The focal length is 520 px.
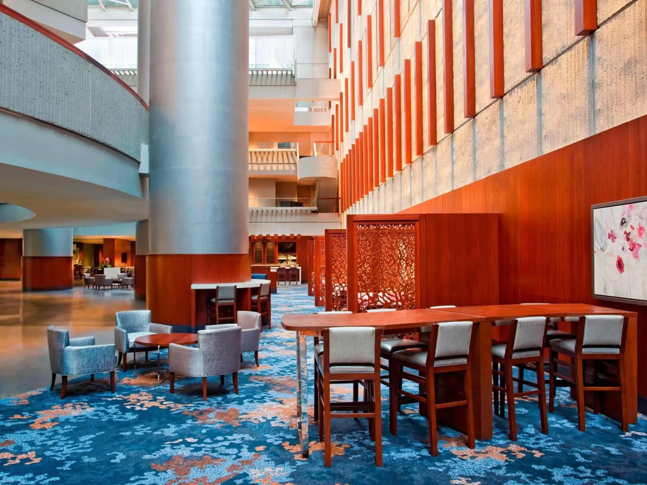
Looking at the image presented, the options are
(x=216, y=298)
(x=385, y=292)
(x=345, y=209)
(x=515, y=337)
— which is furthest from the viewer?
(x=345, y=209)

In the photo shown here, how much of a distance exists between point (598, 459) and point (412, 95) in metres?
9.18

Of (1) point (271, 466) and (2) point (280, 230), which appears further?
(2) point (280, 230)

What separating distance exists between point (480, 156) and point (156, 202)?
19.5 ft

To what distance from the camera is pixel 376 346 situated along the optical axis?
3.84 metres

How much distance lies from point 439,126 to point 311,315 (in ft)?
21.2

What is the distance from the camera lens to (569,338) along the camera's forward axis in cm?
485

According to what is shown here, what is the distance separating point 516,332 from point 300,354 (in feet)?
6.02

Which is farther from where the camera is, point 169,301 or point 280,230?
point 280,230

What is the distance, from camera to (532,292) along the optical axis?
6.69 metres

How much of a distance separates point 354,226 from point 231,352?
245cm

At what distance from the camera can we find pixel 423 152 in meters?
10.8

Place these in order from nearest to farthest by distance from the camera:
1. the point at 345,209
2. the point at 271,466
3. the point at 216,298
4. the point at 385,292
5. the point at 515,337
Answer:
the point at 271,466 → the point at 515,337 → the point at 385,292 → the point at 216,298 → the point at 345,209

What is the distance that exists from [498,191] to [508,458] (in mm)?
4512

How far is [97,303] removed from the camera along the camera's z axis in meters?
16.2

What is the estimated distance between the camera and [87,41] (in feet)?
87.5

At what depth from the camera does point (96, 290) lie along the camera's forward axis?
21.8 m

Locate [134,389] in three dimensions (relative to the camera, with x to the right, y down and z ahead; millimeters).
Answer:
(-2175, 1690, 5960)

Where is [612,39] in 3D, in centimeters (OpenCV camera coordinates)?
(286, -201, 516)

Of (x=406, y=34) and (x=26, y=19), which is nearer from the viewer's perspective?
(x=26, y=19)

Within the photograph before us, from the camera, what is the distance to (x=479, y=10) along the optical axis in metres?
8.14

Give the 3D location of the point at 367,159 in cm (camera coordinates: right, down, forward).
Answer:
(141, -264, 1656)

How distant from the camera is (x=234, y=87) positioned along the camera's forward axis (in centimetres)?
1017
